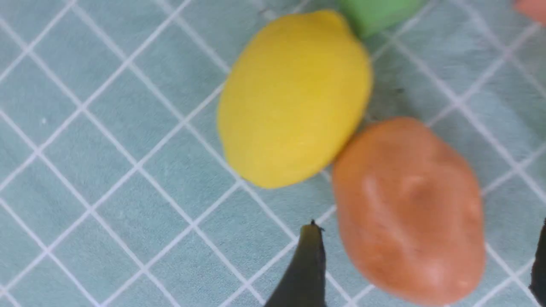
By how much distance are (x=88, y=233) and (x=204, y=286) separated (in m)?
0.078

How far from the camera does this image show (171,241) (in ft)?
0.763

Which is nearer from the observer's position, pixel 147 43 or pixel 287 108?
pixel 287 108

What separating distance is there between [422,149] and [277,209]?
3.59 inches

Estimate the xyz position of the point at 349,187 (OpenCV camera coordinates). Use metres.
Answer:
(0.032, 0.013, 0.179)

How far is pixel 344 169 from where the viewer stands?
18.2 centimetres

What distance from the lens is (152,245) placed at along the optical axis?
0.767ft

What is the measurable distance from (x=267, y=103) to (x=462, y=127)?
119 mm

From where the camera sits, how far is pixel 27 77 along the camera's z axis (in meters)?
0.231

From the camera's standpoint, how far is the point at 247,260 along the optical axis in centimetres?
23.0

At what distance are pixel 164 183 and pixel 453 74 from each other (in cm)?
17.6

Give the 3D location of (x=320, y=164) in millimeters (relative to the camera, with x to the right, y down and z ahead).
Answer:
(18, 2, 176)

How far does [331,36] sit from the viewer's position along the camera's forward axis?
164mm

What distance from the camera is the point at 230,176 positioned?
227mm

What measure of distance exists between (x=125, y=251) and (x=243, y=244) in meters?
0.072

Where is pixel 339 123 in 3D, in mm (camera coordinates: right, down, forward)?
(25, -16, 168)

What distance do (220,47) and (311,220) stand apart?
0.369 ft

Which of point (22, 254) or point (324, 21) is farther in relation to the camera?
point (22, 254)

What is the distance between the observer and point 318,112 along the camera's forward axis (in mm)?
162

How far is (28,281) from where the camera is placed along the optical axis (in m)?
0.244

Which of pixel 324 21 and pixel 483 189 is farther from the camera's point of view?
pixel 483 189
